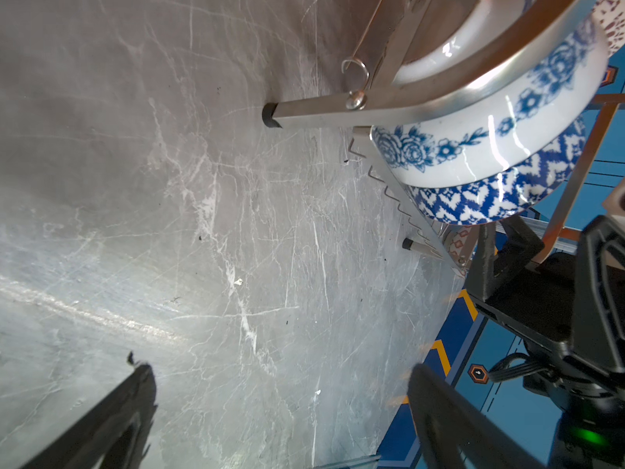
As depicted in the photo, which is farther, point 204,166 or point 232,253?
point 232,253

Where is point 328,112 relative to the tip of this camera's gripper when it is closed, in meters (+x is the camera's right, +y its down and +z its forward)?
(0.020, -0.111, 0.050)

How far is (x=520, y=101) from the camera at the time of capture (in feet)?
0.419

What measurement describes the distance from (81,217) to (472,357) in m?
0.904

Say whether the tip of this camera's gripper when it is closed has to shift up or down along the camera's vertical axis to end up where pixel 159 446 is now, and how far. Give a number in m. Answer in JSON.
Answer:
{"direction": "down", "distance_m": 0.119}

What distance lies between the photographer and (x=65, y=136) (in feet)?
0.377

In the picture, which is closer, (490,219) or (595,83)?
(595,83)

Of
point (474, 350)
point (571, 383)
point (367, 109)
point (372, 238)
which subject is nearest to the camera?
point (367, 109)

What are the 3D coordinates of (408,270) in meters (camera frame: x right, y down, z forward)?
(0.160, 0.058, 0.473)

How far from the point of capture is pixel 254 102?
0.589 feet

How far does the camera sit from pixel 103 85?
0.120 metres

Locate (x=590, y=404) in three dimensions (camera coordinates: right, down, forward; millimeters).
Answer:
(214, 123, 233)

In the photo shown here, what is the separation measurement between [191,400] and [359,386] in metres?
0.342

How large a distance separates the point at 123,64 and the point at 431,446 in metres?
0.200

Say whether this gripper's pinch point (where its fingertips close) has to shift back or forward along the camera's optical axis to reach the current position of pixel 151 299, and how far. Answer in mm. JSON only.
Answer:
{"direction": "forward", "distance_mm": 76}

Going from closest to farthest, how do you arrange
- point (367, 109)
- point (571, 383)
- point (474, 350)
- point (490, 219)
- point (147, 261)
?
point (367, 109) < point (147, 261) < point (490, 219) < point (571, 383) < point (474, 350)

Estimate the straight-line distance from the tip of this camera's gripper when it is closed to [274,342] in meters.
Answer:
0.195

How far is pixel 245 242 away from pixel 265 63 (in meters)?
0.124

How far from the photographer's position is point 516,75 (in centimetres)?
10.2

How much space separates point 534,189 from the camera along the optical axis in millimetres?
186

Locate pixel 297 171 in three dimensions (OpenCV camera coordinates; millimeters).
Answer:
(-14, -51, 228)

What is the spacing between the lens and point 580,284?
0.168 m

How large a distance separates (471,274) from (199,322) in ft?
0.745

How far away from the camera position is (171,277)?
0.574 ft

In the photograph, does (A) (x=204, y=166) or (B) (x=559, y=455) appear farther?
(B) (x=559, y=455)

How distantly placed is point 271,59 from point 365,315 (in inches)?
13.56

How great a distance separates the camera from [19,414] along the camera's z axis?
5.30 inches
